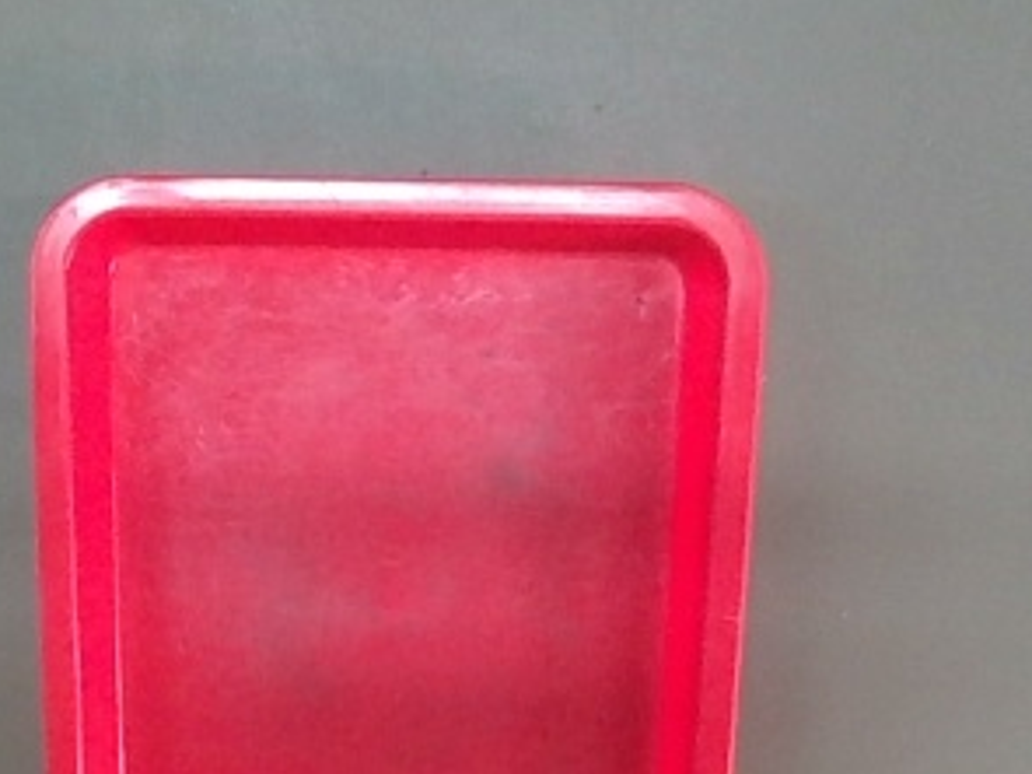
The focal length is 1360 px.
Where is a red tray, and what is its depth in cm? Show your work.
Position in the image: (397, 450)
Edges: (43, 603), (739, 611)
Size in the image = sqrt((739 - 43)^2 + (611 - 603)^2) = 696 px
Physical size: about 26.3 cm
Distance = focal length * physical size / size in the image = 1360 * 26.3 / 696 = 51.4 cm
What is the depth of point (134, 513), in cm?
53.4
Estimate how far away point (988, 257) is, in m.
0.505
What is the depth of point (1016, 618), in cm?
53.3
